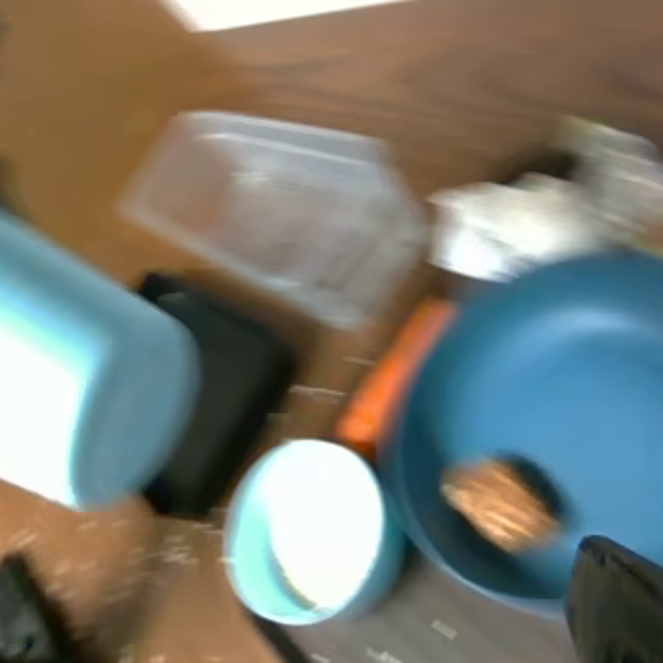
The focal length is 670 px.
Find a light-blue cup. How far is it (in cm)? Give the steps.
Pixel: (310, 480)
Opposite edges: (268, 453), (339, 611)
Size in pixels = sqrt((339 - 268)**2 + (611 - 453)**2) = 173 px
Physical size ~ 11.6 cm
Depth = focal length * physical size / size in pixels = 670 * 11.6 / 173 = 44.9 cm
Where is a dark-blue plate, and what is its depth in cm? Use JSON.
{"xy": [608, 372], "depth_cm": 38.8}
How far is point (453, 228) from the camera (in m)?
0.488
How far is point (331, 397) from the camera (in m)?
0.533
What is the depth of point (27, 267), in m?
0.207
